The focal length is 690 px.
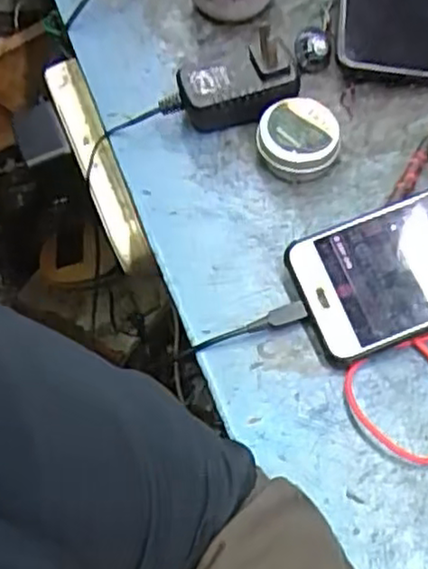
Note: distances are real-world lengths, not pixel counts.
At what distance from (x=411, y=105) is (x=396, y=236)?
0.121m

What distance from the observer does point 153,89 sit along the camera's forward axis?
1.587 feet

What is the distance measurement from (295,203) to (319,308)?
81mm

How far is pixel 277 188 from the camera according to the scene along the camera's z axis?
0.436 metres

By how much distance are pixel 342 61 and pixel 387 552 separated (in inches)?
12.08

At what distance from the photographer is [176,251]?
42.9 cm

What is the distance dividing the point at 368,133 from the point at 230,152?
9.1 centimetres

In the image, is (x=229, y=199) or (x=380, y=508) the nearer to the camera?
(x=380, y=508)

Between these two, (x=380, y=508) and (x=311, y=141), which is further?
(x=311, y=141)

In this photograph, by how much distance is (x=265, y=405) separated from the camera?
1.202 feet

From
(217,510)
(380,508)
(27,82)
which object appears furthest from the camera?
(27,82)

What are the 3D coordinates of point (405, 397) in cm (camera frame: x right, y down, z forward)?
(10.3, 6.1, 36.0)

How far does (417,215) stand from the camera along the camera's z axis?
1.278 ft

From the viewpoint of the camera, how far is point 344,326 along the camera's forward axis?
370 mm

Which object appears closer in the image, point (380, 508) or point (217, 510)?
point (217, 510)

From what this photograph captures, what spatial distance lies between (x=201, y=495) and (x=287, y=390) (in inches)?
4.92

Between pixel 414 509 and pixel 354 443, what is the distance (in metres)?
0.045

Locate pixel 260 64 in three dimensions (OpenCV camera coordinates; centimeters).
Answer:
(3.0, -13.3, 43.7)

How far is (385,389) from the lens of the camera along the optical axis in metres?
0.364

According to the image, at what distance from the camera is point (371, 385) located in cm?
36.5

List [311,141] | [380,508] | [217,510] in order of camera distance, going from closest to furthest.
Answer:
[217,510] → [380,508] → [311,141]

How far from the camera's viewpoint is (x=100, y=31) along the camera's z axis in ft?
1.658

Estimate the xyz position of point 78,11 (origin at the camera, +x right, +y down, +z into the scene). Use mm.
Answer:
(-89, -181, 494)
